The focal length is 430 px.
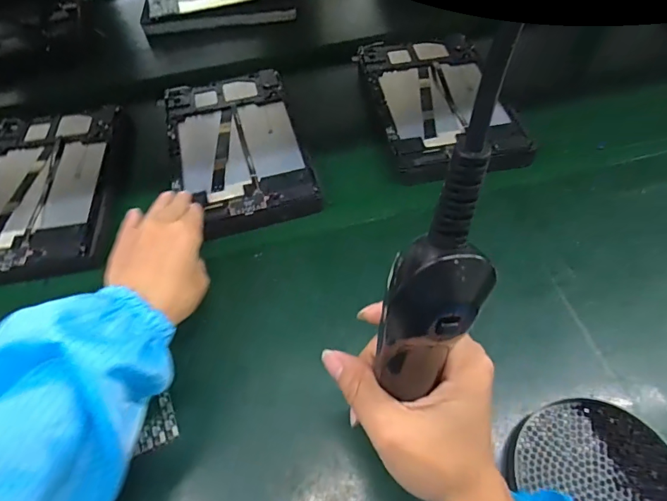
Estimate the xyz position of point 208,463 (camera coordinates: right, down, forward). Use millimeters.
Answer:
(-96, 164, 334)

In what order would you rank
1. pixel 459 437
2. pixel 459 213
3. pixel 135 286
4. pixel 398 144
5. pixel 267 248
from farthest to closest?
pixel 398 144
pixel 267 248
pixel 135 286
pixel 459 437
pixel 459 213

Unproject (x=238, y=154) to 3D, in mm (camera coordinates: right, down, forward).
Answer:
(-107, -108, 487)

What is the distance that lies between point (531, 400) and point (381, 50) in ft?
1.539

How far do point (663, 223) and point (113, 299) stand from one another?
500 millimetres

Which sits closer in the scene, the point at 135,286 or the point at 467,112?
the point at 135,286

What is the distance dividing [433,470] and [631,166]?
42.9 cm

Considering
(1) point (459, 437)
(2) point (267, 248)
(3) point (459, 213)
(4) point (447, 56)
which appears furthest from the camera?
(4) point (447, 56)

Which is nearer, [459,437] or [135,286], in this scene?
[459,437]

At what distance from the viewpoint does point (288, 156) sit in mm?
477

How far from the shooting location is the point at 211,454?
0.337 m

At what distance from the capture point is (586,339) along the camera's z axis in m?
0.367

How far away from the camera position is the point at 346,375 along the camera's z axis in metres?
0.234

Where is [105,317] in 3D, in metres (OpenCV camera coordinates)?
(-0.151, 0.044, 0.286)

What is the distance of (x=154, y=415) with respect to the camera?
0.343 m

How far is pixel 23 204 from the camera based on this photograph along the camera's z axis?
462 mm

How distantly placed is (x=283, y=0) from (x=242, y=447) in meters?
0.655

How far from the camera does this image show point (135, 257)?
322 mm

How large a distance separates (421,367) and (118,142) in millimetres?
473

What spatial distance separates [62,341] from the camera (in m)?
0.251

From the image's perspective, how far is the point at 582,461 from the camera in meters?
0.309

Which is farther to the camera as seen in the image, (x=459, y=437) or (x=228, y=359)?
(x=228, y=359)

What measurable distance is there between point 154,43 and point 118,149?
0.880 ft
